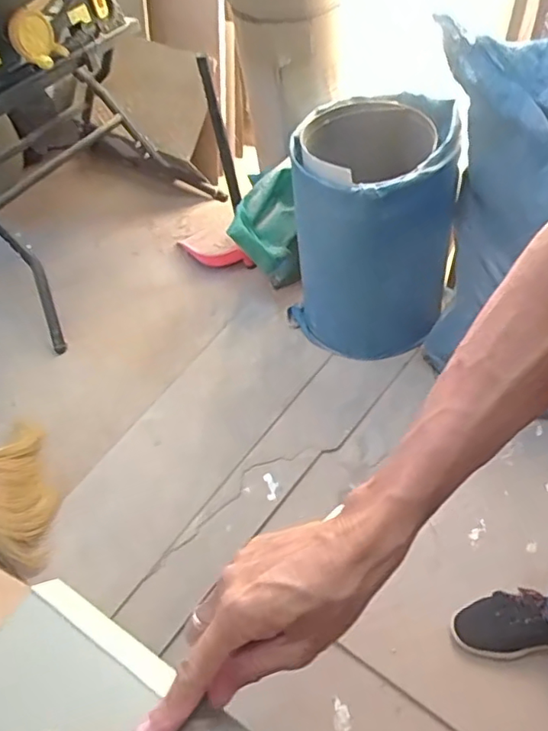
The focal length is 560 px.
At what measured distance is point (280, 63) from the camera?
1.360m

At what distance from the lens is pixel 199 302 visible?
168.6cm

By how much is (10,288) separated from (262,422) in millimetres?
931

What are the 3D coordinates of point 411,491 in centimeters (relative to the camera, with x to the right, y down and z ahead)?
(7.9, 7.3, 32.7)

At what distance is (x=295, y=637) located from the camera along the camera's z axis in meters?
0.323

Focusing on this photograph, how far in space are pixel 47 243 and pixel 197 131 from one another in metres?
0.592

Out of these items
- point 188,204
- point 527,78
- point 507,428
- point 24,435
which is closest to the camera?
point 507,428

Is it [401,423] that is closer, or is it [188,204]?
[401,423]

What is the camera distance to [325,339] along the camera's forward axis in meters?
1.485

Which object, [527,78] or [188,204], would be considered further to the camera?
[188,204]

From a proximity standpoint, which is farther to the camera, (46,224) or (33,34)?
(46,224)

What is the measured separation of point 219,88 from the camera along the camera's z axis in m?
1.787

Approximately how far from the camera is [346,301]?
4.572ft

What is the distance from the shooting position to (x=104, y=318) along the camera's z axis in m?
1.651

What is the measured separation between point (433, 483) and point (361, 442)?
1.024m

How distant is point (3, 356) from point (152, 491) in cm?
62.8

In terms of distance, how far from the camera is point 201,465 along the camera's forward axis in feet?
4.460

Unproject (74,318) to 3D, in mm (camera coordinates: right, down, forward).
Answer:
(-576, -135, 1628)

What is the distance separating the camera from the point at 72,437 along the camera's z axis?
4.827 ft

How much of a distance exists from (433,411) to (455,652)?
2.974ft

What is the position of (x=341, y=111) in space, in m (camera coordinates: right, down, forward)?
(0.143, -0.539, 1.196)

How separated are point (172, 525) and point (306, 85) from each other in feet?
3.773

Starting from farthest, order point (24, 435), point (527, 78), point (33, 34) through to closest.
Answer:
1. point (24, 435)
2. point (33, 34)
3. point (527, 78)
